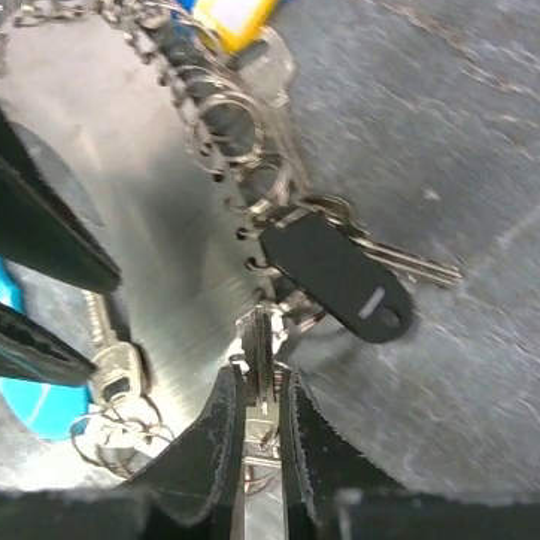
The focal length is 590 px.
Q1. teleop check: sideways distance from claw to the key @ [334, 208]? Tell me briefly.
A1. Just about 20 millimeters right.

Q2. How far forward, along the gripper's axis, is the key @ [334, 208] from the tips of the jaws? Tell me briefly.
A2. 49 millimeters in the pointing direction.

